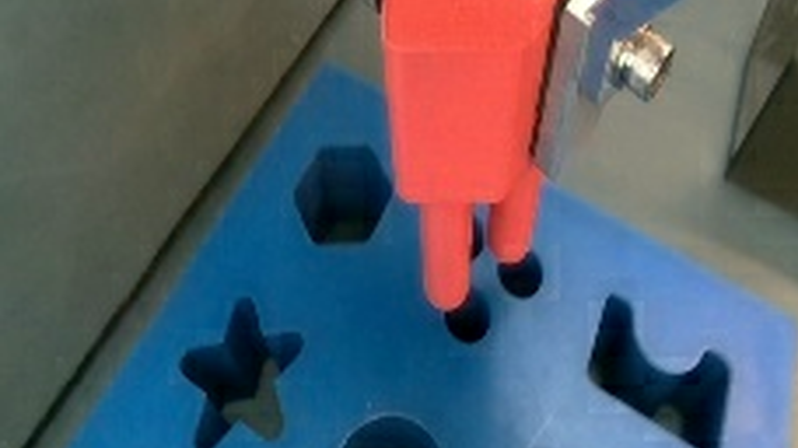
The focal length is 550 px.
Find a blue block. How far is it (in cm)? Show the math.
Location: (614, 432)
Edges: (145, 339), (792, 339)
Size in pixels = 792 - 145 = 647 px
True size: about 25.7 cm
Distance = focal length * true size / size in pixels = 550 * 25.7 / 647 = 21.8 cm
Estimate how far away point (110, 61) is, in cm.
26.1
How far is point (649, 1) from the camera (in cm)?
10.5
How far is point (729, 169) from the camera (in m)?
0.310
